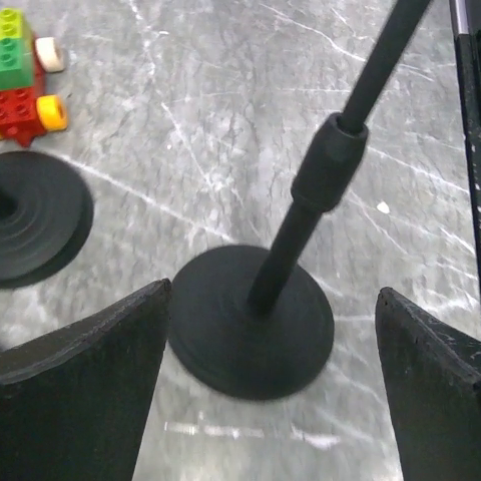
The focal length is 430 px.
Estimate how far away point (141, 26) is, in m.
0.41
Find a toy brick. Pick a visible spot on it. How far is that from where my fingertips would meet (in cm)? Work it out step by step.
Where the fingertips would meet: pixel (272, 294), depth ≈ 14.9 cm
Toy brick: pixel (6, 60), depth ≈ 32.3 cm
Forward = object depth − fingertip depth = 32.3 − 14.9 = 17.4 cm
Right of the fingertips ≈ -20.9 cm
Down from the fingertips ≈ -15.5 cm
Distance = √(forward² + right² + down²) = √(17.4² + (-20.9)² + (-15.5)²) = 31.3 cm
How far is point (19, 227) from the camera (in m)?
0.30
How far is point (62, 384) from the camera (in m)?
0.08
